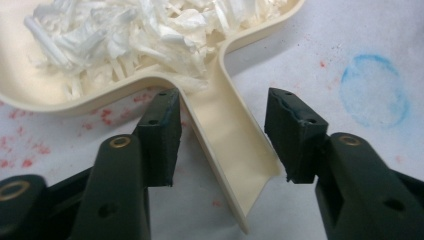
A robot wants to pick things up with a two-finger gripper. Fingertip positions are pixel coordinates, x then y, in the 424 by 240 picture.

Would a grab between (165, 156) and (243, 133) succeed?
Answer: Yes

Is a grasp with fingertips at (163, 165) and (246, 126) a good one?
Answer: Yes

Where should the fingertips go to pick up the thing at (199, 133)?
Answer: [[187, 150], [222, 134]]

